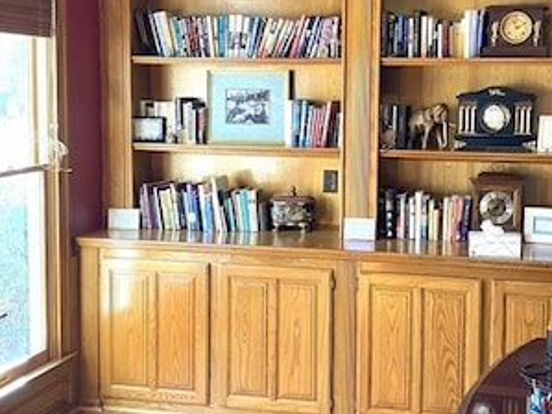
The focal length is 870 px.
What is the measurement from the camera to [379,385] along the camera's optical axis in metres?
3.79

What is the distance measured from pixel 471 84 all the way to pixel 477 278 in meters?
0.99

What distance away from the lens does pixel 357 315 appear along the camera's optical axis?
379 cm

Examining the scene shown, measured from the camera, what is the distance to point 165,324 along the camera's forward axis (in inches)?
159

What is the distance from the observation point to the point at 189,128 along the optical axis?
4262 millimetres

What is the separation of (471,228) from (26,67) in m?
2.09

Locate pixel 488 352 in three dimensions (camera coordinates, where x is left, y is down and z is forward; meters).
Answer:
(-0.90, 0.61, 3.64)

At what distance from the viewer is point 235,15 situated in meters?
4.18

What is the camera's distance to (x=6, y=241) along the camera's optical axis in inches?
145

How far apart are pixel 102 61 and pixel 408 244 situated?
1717 mm

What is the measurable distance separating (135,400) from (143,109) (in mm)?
1406

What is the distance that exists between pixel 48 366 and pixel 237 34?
1.75 m

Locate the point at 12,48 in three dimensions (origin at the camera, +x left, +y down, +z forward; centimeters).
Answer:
(108, -65, 362)

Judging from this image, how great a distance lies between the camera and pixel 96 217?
428 centimetres

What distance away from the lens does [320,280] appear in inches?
150

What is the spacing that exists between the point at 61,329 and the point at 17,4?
4.83ft

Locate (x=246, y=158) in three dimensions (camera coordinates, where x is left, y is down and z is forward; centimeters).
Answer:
(15, -25, 438)

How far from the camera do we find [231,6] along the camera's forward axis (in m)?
4.34
